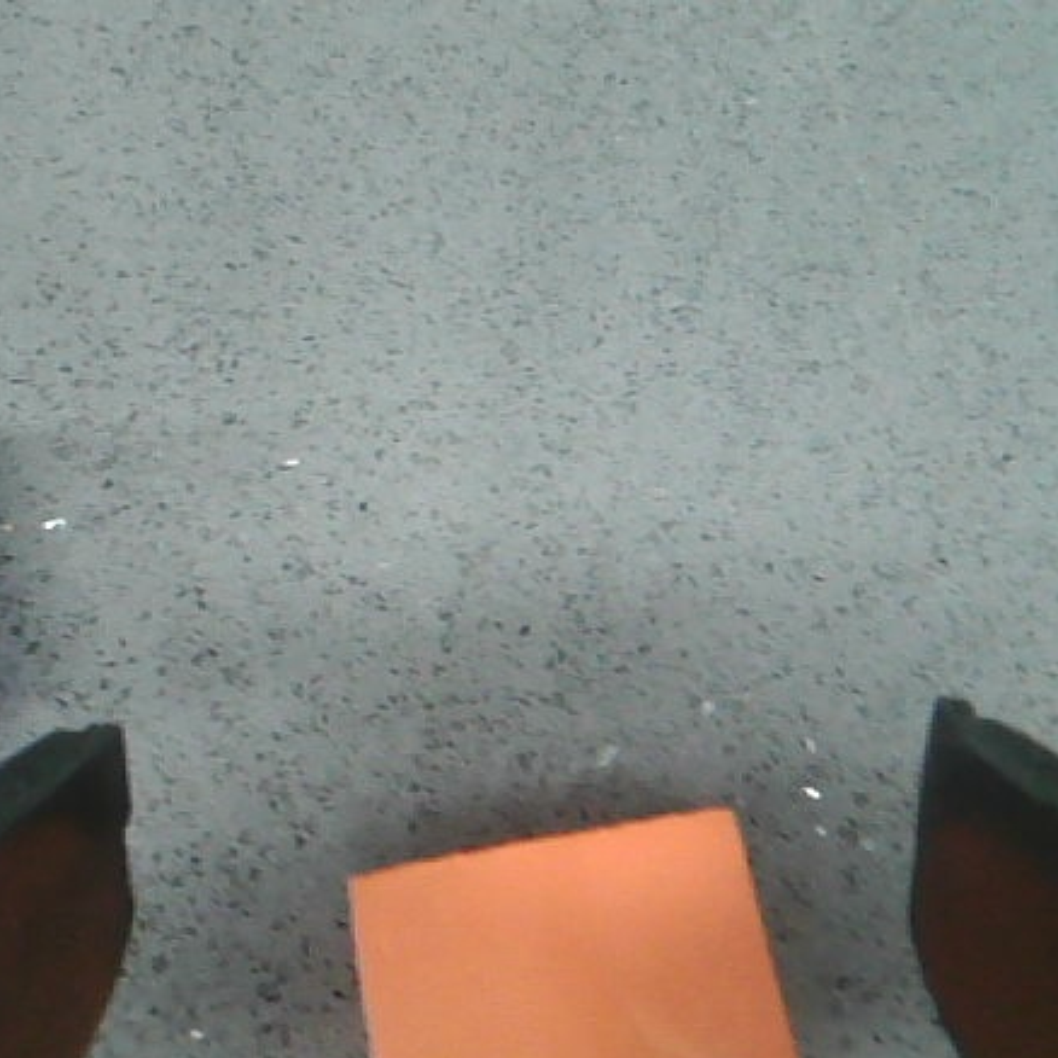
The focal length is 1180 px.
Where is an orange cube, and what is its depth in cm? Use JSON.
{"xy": [576, 996], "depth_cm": 16.9}
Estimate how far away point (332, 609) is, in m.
0.255
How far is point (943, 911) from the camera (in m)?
0.100
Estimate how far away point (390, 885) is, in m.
0.173
